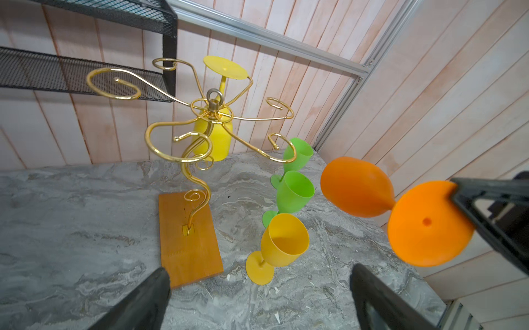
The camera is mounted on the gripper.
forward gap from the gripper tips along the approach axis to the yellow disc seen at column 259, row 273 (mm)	224
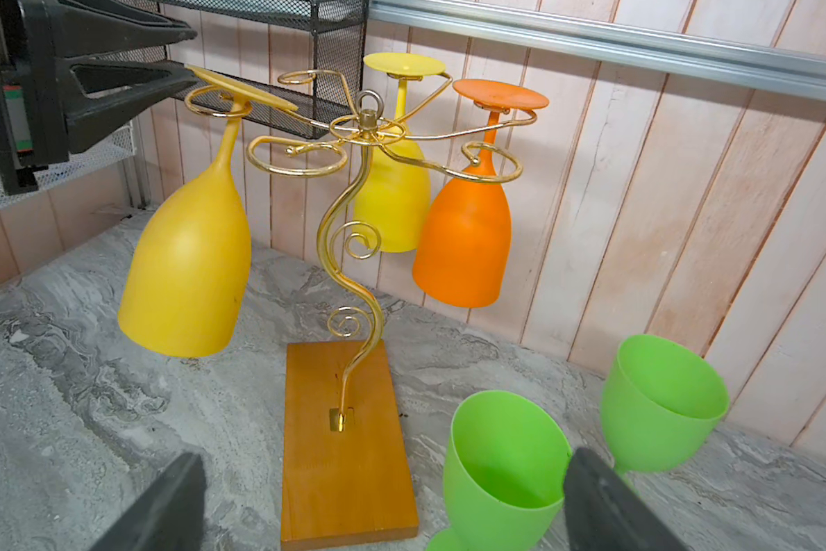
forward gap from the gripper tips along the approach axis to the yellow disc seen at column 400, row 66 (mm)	373
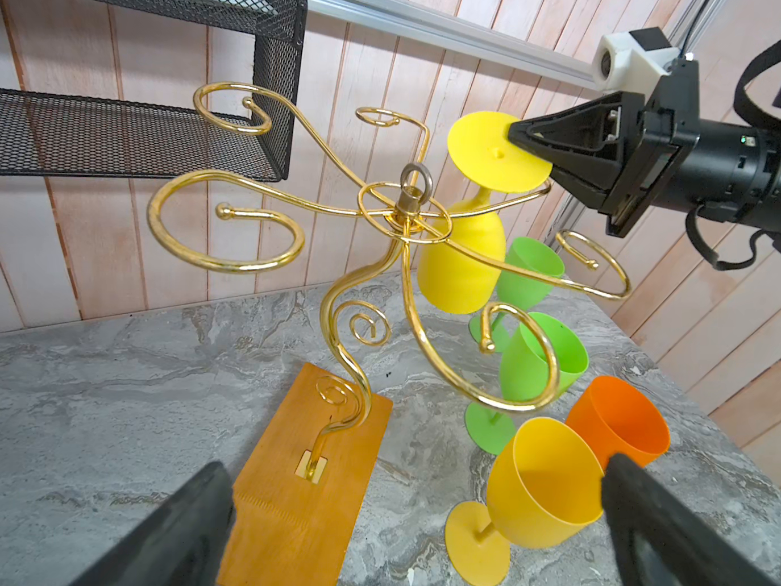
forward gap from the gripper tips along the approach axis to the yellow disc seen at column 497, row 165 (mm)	190
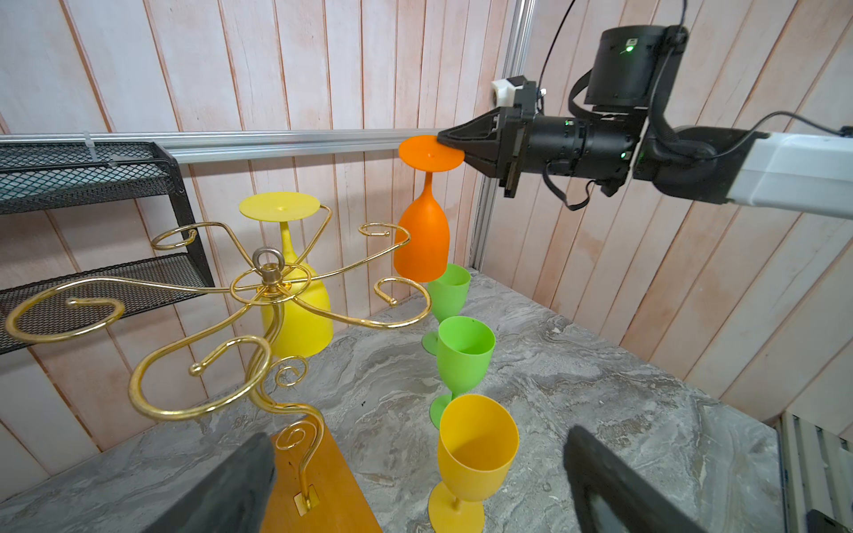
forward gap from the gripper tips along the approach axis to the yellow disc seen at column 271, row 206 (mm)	213
